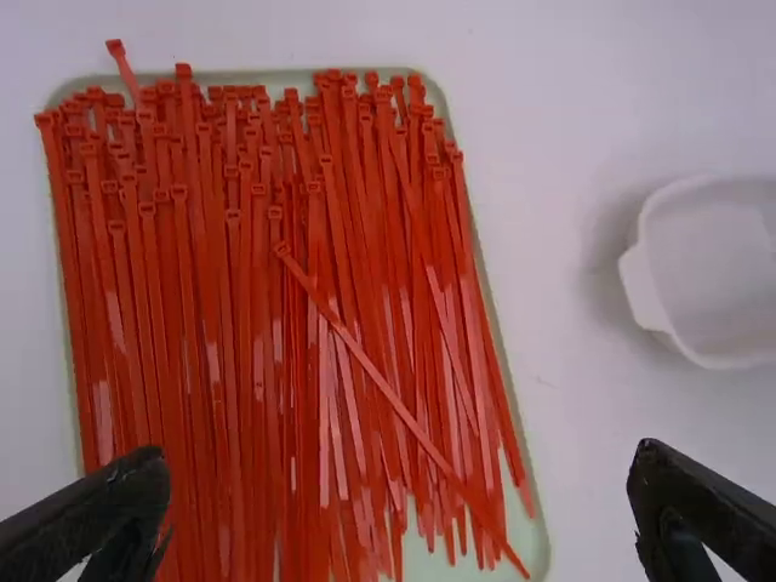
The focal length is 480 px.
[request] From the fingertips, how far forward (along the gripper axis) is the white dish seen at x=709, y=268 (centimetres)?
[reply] Approximately 29.4 centimetres
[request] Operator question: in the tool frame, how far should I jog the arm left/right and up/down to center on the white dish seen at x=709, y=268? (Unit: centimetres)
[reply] Right: 26.1 centimetres / down: 8.1 centimetres
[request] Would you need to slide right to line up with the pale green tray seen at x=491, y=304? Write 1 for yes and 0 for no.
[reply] 1
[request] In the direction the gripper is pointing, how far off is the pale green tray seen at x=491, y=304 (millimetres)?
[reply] Approximately 232 millimetres
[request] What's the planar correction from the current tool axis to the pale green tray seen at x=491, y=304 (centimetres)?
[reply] Right: 6.6 centimetres / down: 8.3 centimetres
